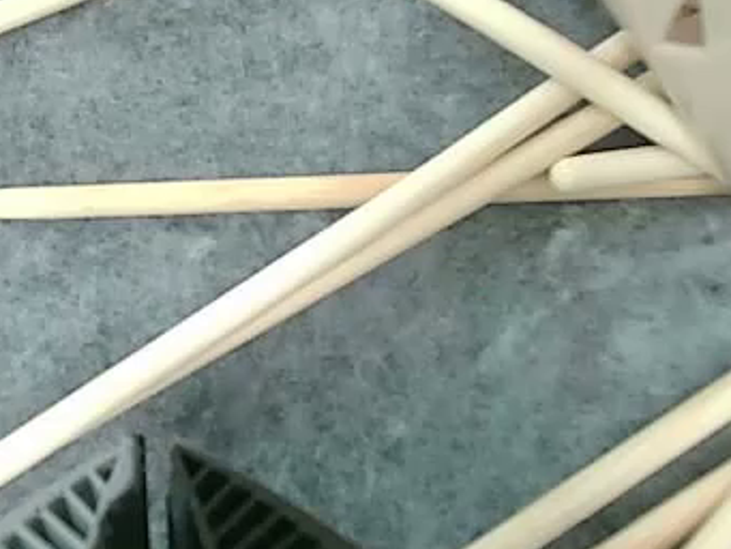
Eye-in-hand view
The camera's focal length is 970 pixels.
- How far is the point at 601,134 from me, looking through this camera? In mm, please. Leave out the unit.
= 148
- Is distance camera to the point at 279,187 smaller than 200 millimetres? True or false?
= True.
- Where along the depth axis is the point at 633,260, counting from the camera? In mm, please. Leave out the unit.
= 149
- Would you say the point at 286,20 lies more than 70 millimetres from where the camera is? True or false?
= True.
- What's the camera depth reading for the point at 440,82? In mm, please. Leave out the unit.
= 155
- Please report the distance between the lens and the point at 466,449. In mm, please. Leave out the unit.
= 142
- Calculate the distance from the point at 440,82 to the point at 466,449. In mm, please. Leave out the unit.
= 57
